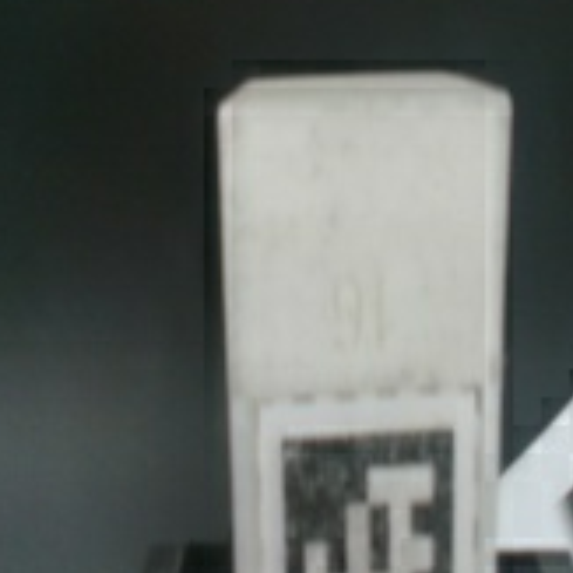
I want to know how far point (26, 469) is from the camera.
About 0.104 m
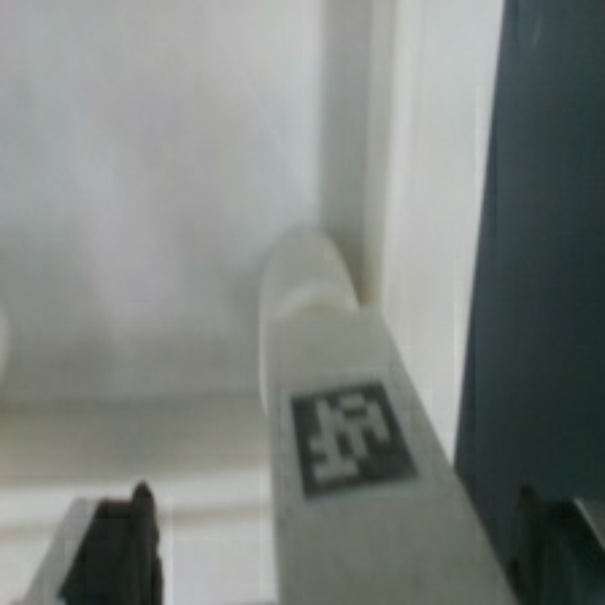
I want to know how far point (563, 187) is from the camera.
About 0.153 m
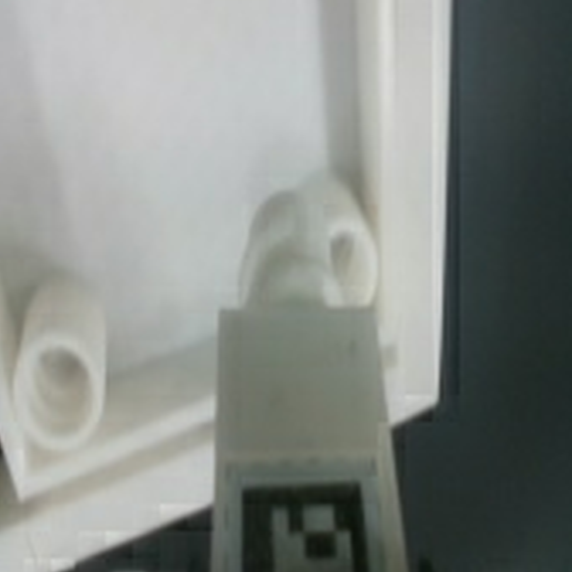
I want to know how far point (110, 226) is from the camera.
About 0.224 m
